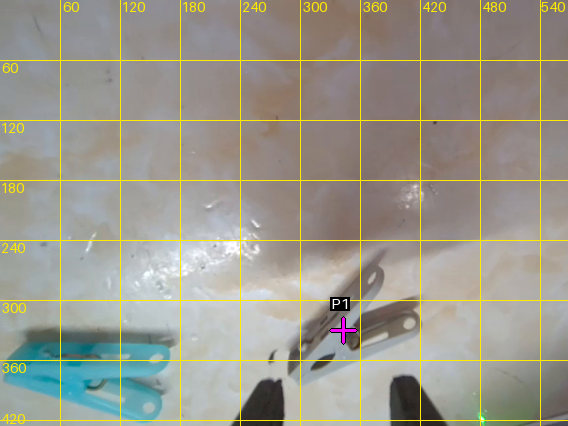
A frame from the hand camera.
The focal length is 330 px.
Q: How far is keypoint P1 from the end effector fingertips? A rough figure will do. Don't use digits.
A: Three centimetres
